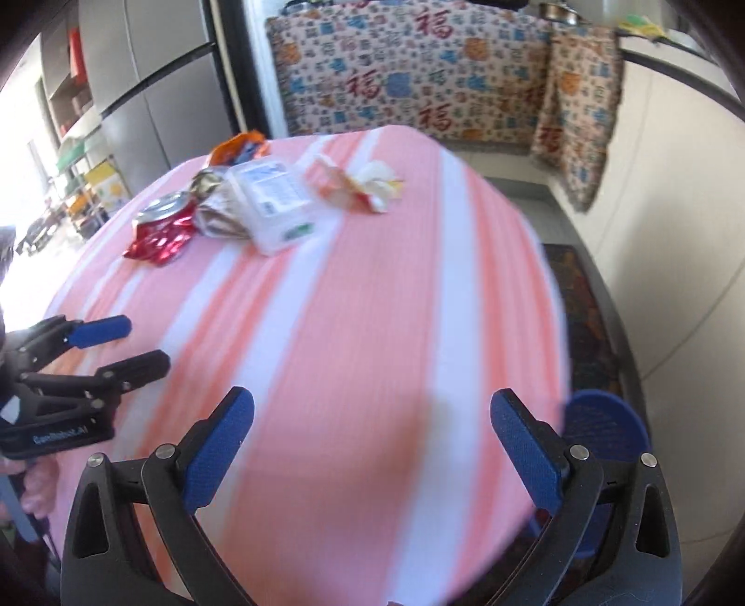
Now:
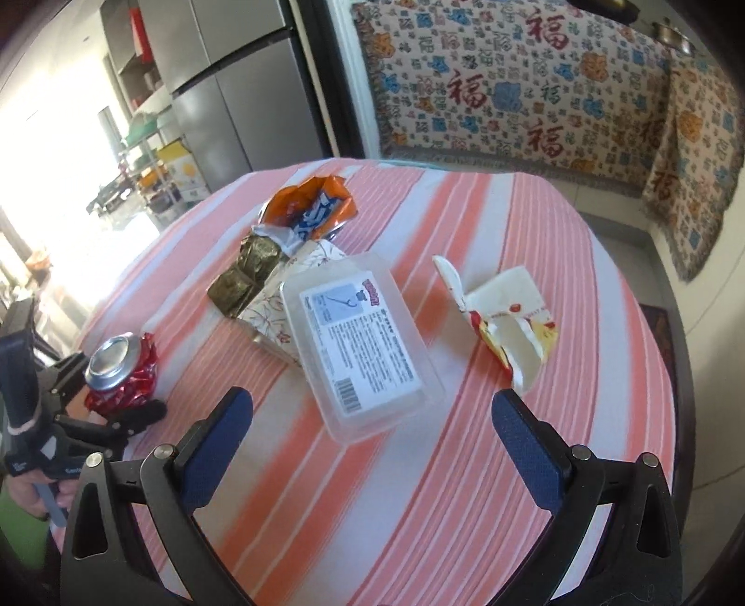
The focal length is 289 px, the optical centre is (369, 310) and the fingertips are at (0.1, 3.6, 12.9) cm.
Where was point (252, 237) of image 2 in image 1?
[201, 175]
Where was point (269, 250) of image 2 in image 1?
[213, 181]
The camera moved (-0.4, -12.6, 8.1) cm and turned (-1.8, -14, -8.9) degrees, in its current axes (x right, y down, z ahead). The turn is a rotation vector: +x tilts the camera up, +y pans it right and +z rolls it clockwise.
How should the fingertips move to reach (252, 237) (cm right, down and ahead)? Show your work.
In image 1: (201, 175)
Lens distortion: too large to triangulate
Estimated depth ≈ 21.1 cm
Right of the camera ≈ -9.3 cm
Down from the camera ≈ -5.7 cm
From the fingertips = (right, down, depth) − fingertips = (-9.3, -5.7, 21.1) − (0.1, 3.6, 12.9) = (-9.4, -9.3, 8.2) cm
Would the fingertips close on that exact spot? no
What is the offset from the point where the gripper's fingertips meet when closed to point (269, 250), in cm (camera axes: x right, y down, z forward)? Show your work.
In image 1: (213, 181)
Lens distortion: too large to triangulate
Estimated depth ≈ 21.3 cm
Right of the camera ≈ -7.8 cm
Down from the camera ≈ -4.7 cm
From the fingertips = (right, down, depth) − fingertips = (-7.8, -4.7, 21.3) − (0.1, 3.6, 12.9) = (-7.9, -8.3, 8.4) cm
Would the fingertips close on that exact spot? no
